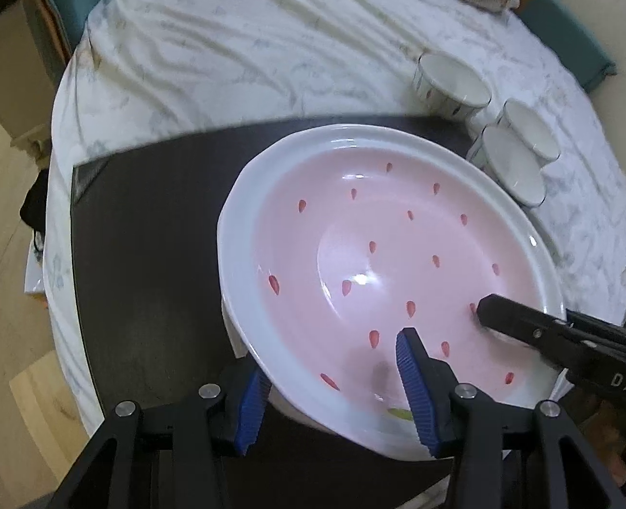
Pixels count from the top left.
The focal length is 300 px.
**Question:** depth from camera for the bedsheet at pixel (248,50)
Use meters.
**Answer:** Somewhere near 0.309 meters.

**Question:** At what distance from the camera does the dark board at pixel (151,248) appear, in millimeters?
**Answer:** It's about 218 millimeters away.

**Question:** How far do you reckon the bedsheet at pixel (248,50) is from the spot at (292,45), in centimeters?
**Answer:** It's about 6.3 centimeters.

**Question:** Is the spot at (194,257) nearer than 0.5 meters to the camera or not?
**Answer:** Yes

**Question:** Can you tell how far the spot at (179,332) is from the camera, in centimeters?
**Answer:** It's about 20.5 centimeters away.

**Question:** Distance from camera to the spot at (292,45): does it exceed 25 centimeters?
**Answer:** Yes

